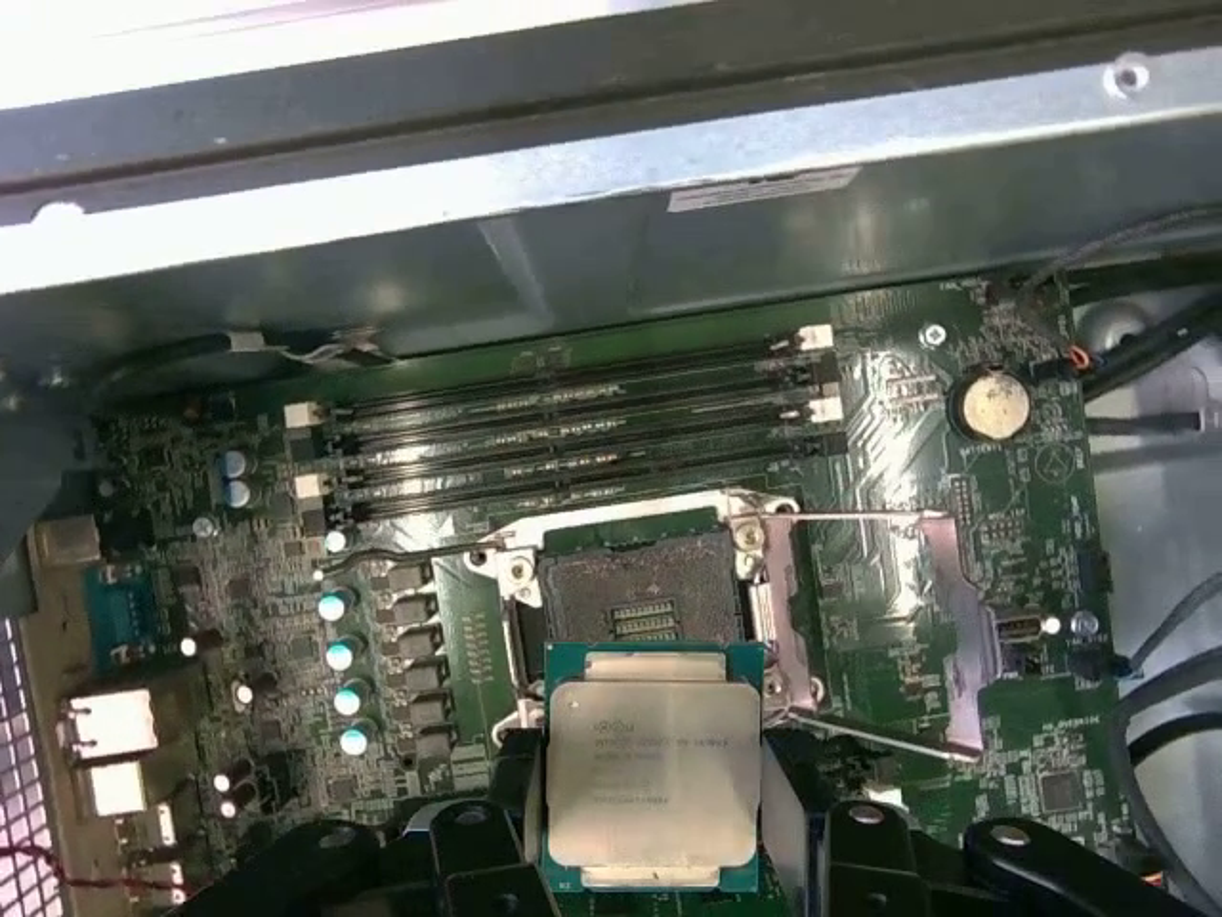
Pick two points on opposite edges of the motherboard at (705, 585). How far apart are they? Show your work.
True size ≈ 30.4 cm
Endpoints: (92, 627), (1103, 559)
Size in pixels = √((1103 − 92)² + (627 − 559)²) = 1013 px
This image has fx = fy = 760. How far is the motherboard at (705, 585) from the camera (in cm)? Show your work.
Distance from the camera = focal length × true size ÷ size in pixels = 760 × 30.4 ÷ 1013 = 22.8 cm
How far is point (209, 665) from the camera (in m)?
0.234
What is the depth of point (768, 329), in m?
0.227
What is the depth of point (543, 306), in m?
0.190
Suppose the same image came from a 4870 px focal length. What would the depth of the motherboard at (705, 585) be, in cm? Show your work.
Distance from the camera = focal length × true size ÷ size in pixels = 4870 × 30.4 ÷ 1013 = 146.1 cm
